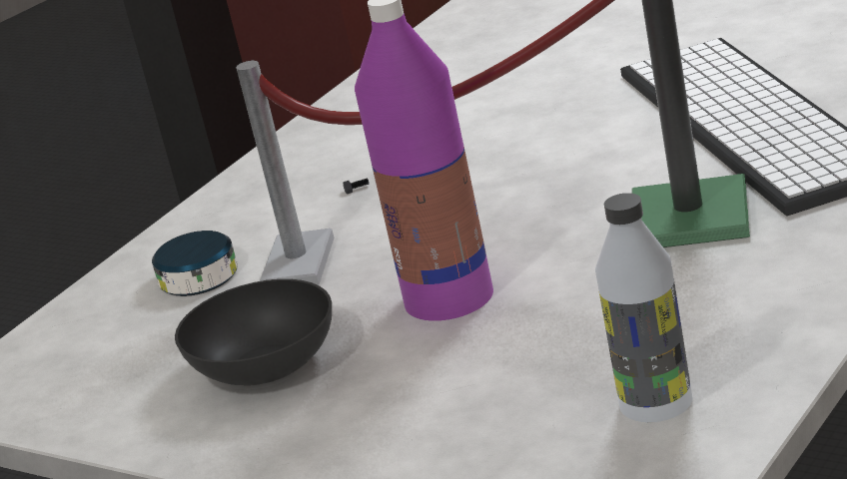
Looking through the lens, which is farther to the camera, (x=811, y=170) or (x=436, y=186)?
(x=811, y=170)

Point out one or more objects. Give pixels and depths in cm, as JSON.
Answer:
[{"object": "bottle", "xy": [421, 171], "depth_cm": 176.3}, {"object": "keyboard", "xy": [758, 126], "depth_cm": 203.6}]

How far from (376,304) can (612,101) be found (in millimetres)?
471

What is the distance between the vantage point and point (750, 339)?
66.76 inches

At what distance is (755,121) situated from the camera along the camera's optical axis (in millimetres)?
2048

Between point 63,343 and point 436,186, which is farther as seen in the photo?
point 63,343

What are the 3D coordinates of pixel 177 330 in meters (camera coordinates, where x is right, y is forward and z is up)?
(-0.231, 1.813, -0.086)

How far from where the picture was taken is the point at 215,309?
1860 millimetres

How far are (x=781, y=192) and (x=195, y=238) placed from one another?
605 mm

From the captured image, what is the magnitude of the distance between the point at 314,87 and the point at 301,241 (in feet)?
3.368

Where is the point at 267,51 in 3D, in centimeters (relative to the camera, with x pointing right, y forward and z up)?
(-24.2, 299.1, 29.2)

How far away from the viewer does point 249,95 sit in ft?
6.225

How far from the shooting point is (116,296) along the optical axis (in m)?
2.015

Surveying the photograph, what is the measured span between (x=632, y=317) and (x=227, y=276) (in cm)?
56.4

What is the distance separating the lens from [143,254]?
209.3 cm

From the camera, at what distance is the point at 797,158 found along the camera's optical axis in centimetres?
195.2

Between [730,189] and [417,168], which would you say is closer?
[417,168]

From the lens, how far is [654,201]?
76.16 inches
